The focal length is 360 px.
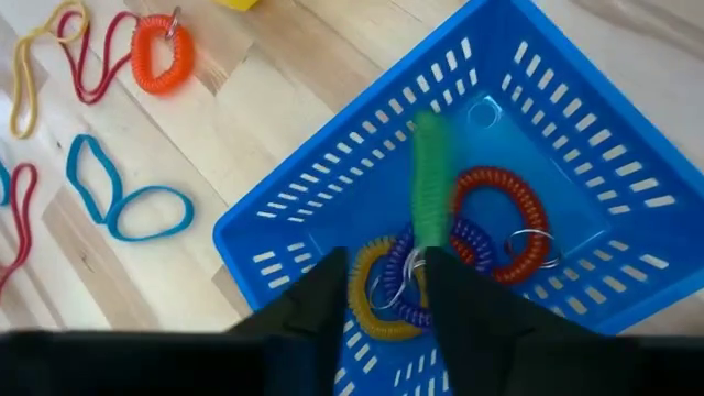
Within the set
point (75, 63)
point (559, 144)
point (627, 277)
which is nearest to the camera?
point (627, 277)

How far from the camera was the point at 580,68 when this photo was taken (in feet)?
0.37

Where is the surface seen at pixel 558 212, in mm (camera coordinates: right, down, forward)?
(94, 6, 161)

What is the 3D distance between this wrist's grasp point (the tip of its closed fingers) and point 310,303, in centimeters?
4.5

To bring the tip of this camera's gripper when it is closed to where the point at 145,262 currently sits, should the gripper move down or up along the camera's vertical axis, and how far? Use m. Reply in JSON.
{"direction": "down", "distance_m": 0.025}

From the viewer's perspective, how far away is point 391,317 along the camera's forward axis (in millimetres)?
185

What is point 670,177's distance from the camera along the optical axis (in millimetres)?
107

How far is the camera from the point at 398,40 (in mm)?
192

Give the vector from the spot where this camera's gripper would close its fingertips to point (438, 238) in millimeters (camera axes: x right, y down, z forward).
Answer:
(27, -2, 48)

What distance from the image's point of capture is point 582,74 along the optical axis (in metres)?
0.11

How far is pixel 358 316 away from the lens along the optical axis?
0.18 m

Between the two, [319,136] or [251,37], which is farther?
[251,37]

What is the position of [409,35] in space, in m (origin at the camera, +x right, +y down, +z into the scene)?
(0.031, -0.087, 0.190)

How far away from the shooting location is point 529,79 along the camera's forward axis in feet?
0.46

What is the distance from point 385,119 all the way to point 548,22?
71 mm

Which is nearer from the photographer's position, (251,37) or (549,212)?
(549,212)

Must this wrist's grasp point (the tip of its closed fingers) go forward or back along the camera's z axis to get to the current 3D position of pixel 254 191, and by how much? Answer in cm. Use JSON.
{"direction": "forward", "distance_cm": 4.1}

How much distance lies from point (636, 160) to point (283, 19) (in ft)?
0.64

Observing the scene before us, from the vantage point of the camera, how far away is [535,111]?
154mm

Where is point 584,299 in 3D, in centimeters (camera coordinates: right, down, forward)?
(8.3, 3.6, 12.6)

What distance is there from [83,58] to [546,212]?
33.9cm

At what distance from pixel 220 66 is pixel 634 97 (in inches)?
8.91

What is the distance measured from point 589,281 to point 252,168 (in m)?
0.18

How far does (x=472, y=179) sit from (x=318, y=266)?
0.11m

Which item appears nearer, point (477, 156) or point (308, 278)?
point (308, 278)

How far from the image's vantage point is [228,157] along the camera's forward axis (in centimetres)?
22.6

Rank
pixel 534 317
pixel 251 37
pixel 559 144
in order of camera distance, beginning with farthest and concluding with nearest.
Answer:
pixel 251 37 > pixel 559 144 > pixel 534 317
